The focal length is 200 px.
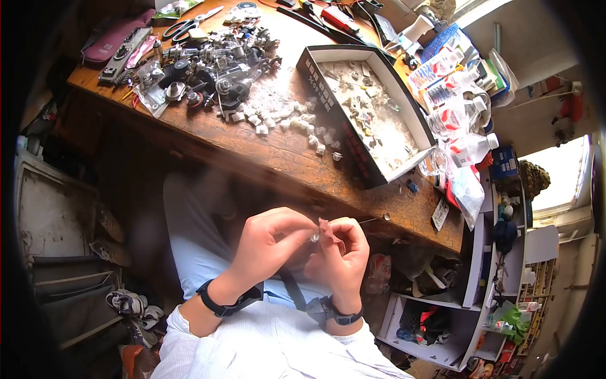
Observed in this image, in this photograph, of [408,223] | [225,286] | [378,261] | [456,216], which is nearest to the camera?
[225,286]

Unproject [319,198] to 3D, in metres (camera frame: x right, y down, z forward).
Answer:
(0.019, 0.018, 0.429)

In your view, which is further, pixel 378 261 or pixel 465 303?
pixel 378 261

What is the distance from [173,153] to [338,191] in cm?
34.3

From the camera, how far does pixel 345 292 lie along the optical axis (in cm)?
25.9

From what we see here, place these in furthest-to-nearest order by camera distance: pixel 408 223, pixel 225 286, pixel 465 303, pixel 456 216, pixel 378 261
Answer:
1. pixel 378 261
2. pixel 465 303
3. pixel 456 216
4. pixel 408 223
5. pixel 225 286

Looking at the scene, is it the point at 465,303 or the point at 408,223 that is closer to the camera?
the point at 408,223

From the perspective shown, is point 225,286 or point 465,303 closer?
point 225,286

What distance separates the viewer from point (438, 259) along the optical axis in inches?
48.20

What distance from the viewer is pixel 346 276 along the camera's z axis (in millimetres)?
249

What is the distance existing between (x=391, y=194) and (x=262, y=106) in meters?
0.316

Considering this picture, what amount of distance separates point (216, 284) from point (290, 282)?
0.314m

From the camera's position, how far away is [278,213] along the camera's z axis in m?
0.240

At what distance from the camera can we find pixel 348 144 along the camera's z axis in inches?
13.67

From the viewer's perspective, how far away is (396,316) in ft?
4.042

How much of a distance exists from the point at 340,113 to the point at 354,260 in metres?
0.241

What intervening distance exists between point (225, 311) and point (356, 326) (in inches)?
9.83

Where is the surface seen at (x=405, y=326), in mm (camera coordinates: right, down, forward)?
(792, 1147, 1193)

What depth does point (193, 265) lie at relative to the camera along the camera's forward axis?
402mm

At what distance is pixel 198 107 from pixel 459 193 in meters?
0.656

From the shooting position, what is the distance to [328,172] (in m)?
0.344

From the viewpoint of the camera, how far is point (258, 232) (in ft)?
0.726

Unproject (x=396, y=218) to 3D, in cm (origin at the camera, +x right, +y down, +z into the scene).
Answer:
(18.7, 6.2, 39.4)
